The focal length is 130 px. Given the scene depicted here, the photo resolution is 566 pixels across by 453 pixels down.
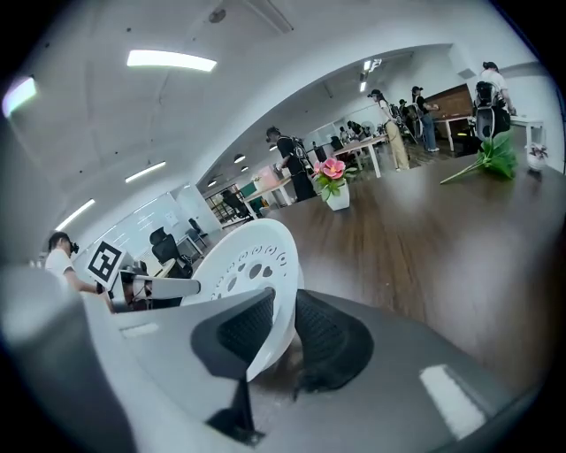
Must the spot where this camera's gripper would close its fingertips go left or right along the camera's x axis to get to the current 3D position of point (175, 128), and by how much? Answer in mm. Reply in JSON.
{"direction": "left", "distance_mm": 3143}

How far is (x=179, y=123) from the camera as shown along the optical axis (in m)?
2.556

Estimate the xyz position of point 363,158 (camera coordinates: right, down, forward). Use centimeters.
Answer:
(240.9, -208.9, 357.9)

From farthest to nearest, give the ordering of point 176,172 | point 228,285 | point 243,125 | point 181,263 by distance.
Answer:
point 176,172, point 243,125, point 181,263, point 228,285

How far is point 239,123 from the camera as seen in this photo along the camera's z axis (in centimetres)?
259.0

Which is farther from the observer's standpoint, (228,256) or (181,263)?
(181,263)

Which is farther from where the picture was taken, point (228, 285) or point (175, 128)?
point (175, 128)

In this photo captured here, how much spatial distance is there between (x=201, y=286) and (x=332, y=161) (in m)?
0.497

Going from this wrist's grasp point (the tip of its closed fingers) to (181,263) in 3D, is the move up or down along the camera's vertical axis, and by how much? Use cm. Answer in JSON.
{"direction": "down", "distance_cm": 52.7}

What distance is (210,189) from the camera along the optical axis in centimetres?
527.5

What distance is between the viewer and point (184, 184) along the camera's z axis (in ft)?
14.131

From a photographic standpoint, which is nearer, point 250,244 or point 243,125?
point 250,244

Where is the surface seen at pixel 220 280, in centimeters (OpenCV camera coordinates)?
(-9.9, 8.4, 18.4)

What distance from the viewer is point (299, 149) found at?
202.7cm

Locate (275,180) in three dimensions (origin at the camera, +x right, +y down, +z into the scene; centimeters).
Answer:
(-17.3, -76.6, 216.8)

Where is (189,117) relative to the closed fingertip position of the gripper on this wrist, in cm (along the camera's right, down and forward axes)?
(-265.6, -306.2, 249.9)

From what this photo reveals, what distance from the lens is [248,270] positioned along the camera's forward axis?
176 mm

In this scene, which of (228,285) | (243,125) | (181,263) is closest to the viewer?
(228,285)

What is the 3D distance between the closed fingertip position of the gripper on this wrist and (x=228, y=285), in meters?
0.107

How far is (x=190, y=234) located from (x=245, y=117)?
3.866 metres

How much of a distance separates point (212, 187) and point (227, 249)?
620.2 cm

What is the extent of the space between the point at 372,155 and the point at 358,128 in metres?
2.694

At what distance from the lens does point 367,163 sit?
3.319 metres

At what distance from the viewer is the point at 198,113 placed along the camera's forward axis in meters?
2.663

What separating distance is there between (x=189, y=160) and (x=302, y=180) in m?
4.447

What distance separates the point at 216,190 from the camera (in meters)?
5.372

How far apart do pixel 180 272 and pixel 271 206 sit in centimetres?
232.2
